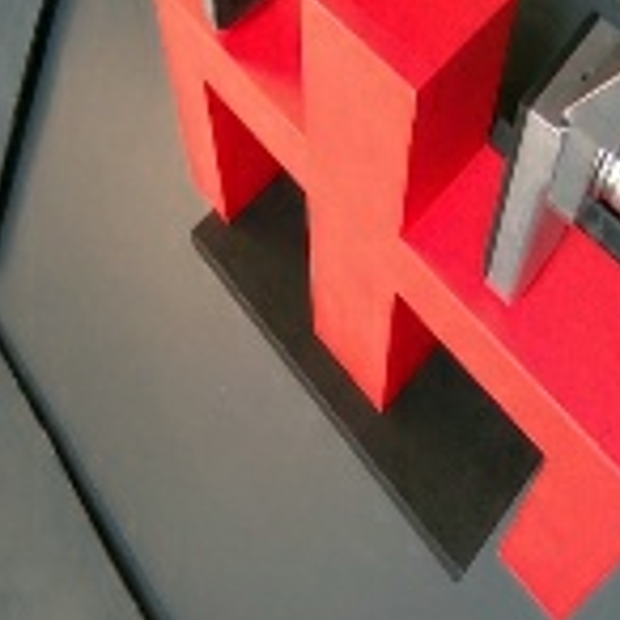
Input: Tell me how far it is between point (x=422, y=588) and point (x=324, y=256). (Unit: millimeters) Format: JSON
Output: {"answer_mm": 105}
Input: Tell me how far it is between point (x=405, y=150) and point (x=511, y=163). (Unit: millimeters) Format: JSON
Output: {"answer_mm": 20}
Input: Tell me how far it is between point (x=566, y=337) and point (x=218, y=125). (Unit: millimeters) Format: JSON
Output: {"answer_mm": 113}
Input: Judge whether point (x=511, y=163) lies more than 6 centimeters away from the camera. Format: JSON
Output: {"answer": true}
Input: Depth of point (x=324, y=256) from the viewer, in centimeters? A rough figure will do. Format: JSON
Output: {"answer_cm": 18}
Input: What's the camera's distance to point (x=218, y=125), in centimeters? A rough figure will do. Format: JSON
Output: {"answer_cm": 20}
